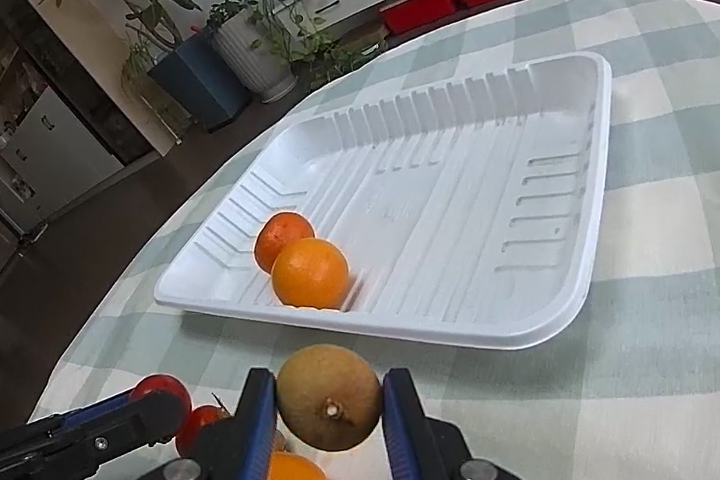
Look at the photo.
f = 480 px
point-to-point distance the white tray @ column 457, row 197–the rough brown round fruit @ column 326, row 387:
6.9 inches.
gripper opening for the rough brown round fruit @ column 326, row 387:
1.0 inches.
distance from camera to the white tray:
10.0 inches.
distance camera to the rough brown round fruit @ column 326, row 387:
4.2 inches.
